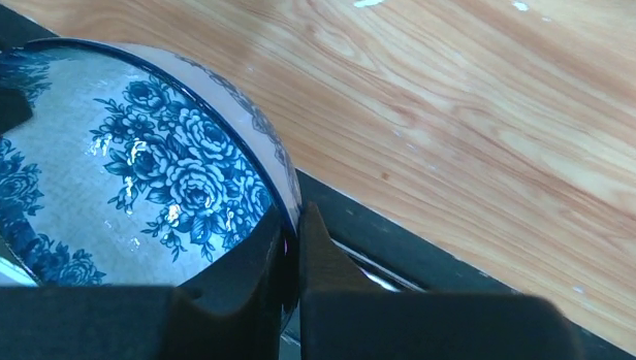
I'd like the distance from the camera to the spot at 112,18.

254 mm

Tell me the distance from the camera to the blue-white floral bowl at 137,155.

165 mm

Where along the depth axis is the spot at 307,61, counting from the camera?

247 mm

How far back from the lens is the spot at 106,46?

125 mm

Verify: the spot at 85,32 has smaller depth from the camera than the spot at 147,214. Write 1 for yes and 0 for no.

0

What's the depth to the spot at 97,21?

255 mm

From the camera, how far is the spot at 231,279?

83 mm

